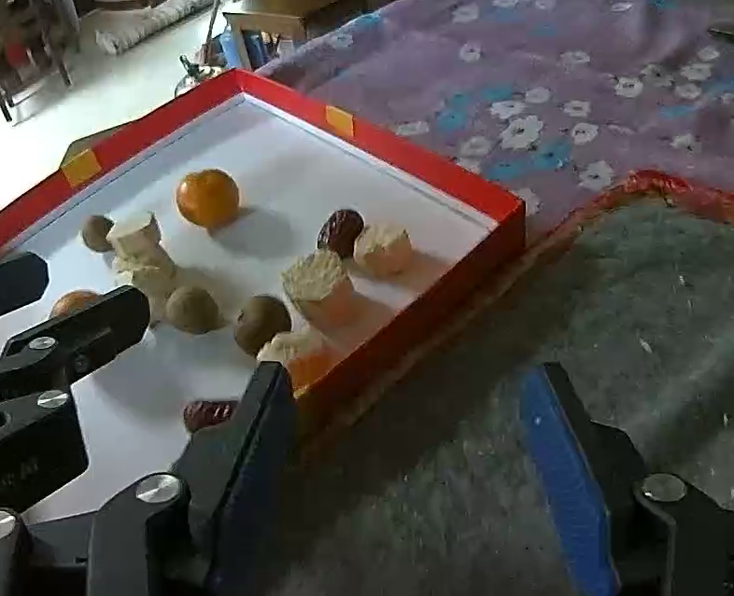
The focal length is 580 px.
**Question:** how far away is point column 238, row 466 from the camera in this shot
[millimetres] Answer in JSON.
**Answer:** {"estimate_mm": 84}

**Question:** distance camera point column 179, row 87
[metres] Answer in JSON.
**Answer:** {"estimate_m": 1.940}

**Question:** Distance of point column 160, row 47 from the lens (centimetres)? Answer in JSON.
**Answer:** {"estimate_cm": 267.7}

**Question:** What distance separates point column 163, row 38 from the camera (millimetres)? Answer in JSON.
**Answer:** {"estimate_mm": 2759}

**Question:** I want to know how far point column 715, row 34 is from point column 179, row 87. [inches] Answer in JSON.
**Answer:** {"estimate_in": 76.4}

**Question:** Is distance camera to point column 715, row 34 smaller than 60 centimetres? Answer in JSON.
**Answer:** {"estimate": true}

